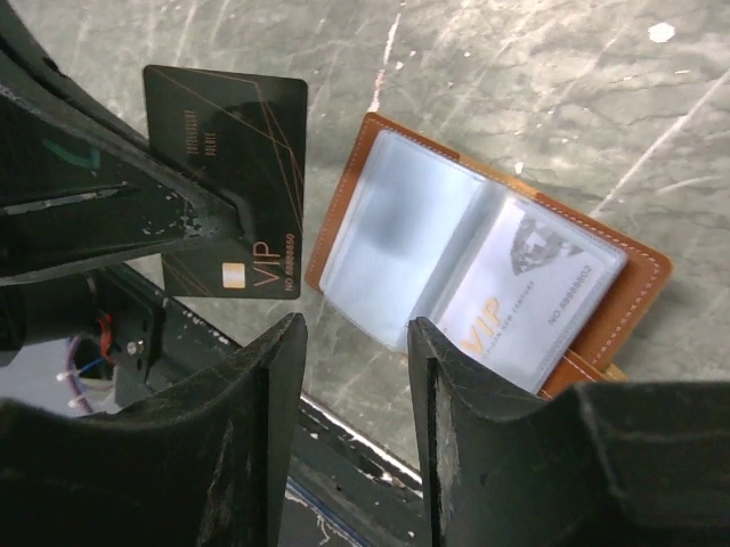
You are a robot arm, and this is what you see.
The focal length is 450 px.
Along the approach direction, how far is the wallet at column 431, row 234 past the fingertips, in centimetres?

About 6.2 cm along the axis.

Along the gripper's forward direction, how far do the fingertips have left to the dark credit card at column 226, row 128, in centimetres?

Approx. 5.3 cm.

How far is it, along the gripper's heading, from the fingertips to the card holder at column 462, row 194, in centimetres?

6.9 cm in the pointing direction.

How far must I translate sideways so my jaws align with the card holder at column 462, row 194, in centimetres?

It's 4.2 cm right.

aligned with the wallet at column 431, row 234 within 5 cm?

yes

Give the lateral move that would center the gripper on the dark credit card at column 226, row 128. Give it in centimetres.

Looks like 4.8 cm left.

